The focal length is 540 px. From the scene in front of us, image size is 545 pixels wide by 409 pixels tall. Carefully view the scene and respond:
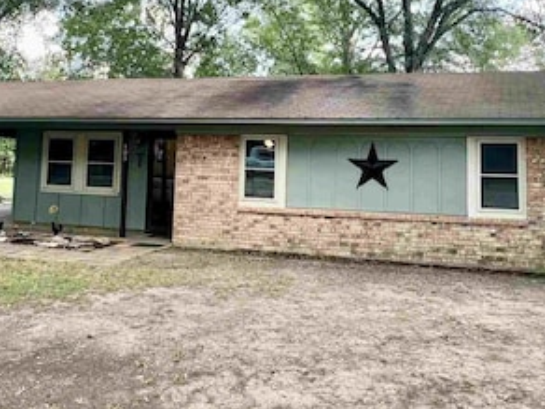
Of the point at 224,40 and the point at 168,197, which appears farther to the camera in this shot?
the point at 224,40

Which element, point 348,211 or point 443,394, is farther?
point 348,211

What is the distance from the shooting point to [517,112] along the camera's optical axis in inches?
327

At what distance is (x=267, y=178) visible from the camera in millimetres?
10009

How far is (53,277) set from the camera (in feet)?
25.1

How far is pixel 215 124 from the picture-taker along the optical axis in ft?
31.4

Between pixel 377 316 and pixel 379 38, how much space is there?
16.1 meters

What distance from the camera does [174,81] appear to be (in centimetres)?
1331

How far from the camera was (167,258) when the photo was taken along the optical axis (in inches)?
363

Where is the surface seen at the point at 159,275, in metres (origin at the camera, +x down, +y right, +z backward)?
(0.95, -1.61, -7.92)

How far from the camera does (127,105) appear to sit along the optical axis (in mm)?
10925

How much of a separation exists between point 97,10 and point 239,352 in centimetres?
1709

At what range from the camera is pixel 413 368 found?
15.7 feet

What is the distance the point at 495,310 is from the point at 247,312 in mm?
2894

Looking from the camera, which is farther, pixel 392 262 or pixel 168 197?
pixel 168 197

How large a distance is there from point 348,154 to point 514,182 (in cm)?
267

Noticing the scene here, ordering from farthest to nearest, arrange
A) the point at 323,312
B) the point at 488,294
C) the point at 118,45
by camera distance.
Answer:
the point at 118,45 → the point at 488,294 → the point at 323,312

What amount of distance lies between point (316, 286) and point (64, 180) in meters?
6.95

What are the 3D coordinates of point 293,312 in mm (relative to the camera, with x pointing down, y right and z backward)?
(1138, 225, -6266)

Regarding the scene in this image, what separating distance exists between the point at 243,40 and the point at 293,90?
13113 mm

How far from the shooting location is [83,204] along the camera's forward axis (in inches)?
463

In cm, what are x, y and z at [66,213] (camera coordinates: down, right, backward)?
(14, -450, -1191)

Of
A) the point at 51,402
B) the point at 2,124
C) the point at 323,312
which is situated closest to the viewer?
the point at 51,402
